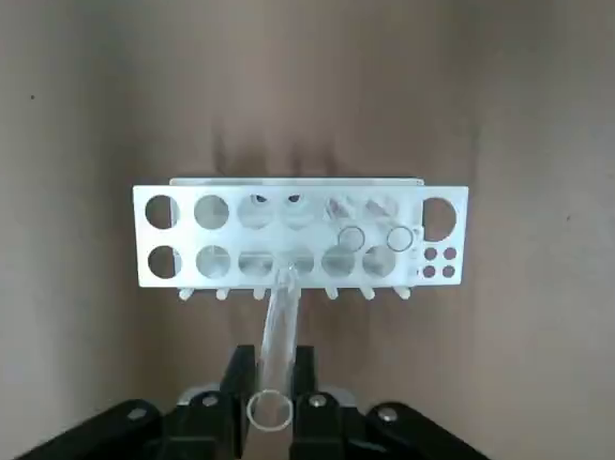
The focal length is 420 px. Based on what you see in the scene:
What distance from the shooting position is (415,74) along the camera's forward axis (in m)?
0.355

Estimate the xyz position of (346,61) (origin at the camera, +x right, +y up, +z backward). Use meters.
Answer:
(0.033, 0.142, -0.350)

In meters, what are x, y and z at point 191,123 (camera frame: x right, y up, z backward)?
(-0.099, 0.091, -0.352)

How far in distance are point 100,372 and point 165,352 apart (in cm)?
6.7

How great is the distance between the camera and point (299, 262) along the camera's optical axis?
28.2cm

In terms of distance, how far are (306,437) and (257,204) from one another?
0.200 m

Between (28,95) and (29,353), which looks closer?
(28,95)

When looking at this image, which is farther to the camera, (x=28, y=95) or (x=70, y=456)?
(x=28, y=95)

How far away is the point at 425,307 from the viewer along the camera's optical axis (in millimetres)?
394

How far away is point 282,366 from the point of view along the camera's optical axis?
5.65 inches

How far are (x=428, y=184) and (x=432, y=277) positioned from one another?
0.114 m

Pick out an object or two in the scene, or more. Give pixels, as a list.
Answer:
- clear tube (276, 347)

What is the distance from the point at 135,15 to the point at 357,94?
19.3cm

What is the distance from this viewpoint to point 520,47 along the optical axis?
1.165 ft

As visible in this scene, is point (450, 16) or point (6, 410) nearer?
point (450, 16)

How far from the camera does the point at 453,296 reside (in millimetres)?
394

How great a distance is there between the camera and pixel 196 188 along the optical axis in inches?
10.55

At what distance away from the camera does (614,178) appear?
381 millimetres
